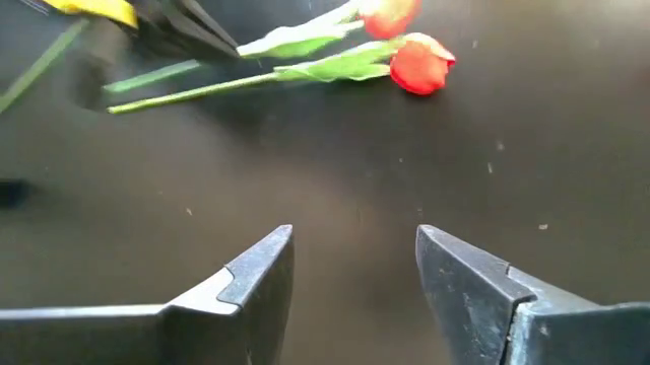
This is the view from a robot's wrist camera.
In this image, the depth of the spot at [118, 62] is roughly 35.6 cm.
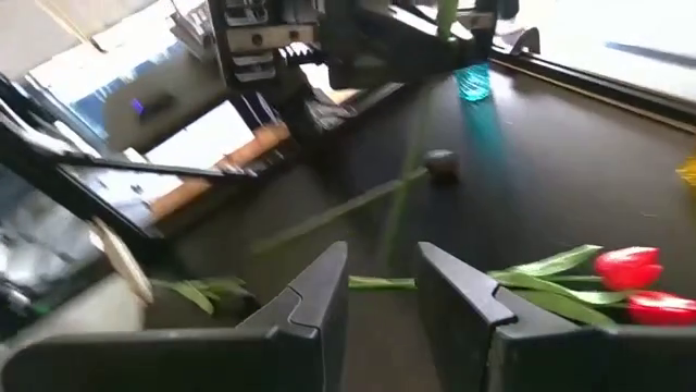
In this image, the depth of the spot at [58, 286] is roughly 63.5 cm.
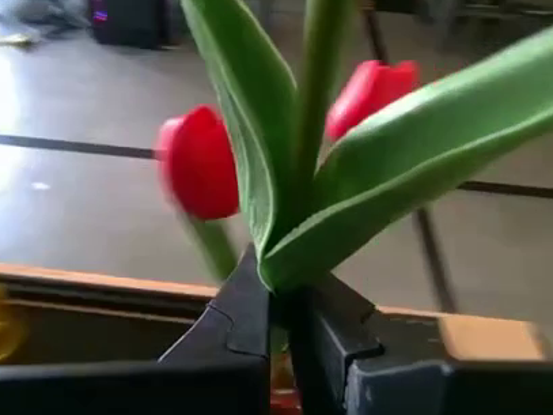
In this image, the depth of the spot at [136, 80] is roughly 249.4 cm.
